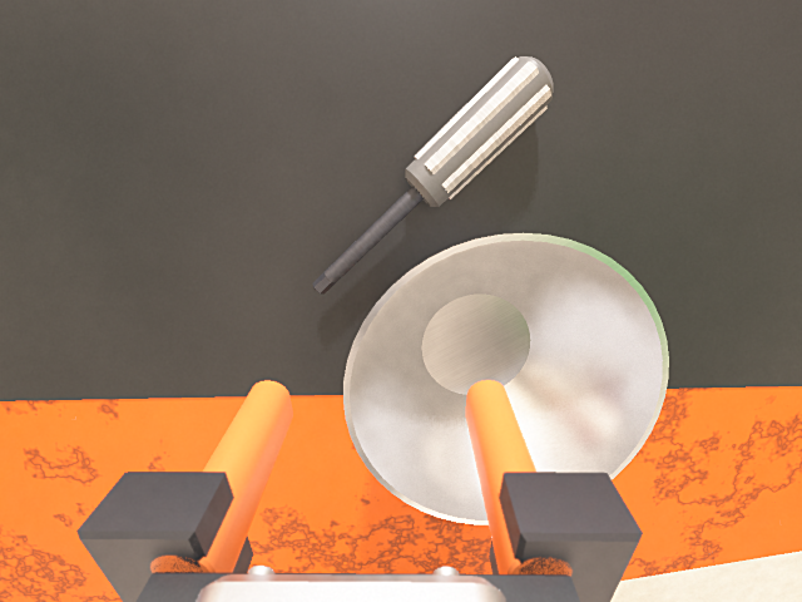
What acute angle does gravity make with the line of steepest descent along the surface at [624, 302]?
23°
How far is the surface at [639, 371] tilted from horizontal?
66°
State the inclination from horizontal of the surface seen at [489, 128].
8°
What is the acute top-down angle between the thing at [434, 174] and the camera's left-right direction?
43°
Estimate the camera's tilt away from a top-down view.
16°
